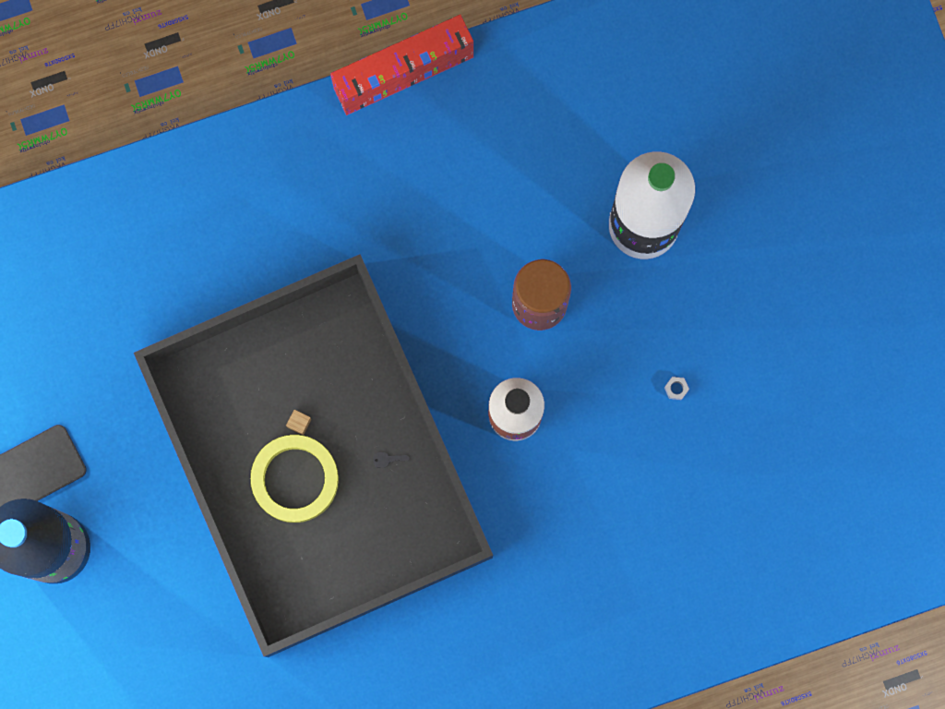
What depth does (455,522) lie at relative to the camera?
3.245 meters

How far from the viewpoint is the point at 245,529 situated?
3243 millimetres

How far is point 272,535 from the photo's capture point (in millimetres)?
3242

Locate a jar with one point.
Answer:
[541,294]

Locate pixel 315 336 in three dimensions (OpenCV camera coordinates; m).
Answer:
(-0.195, -0.022, 3.274)

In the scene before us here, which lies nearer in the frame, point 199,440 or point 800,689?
point 199,440

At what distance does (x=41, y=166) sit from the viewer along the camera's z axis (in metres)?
4.167

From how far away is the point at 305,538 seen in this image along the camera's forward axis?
324.2 centimetres

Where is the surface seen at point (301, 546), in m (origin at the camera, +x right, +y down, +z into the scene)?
(-0.210, 0.236, 3.241)

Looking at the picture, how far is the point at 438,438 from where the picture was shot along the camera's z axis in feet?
10.452

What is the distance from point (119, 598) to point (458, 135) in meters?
0.712

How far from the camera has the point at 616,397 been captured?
10.720 feet

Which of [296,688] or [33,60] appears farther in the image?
[33,60]

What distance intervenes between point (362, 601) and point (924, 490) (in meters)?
0.705

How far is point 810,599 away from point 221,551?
2.366ft

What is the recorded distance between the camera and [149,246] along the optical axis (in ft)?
10.798

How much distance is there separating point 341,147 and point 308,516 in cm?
46.7

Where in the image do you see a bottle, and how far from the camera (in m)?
[41, 542], 2.982 m

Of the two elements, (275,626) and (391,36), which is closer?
(275,626)
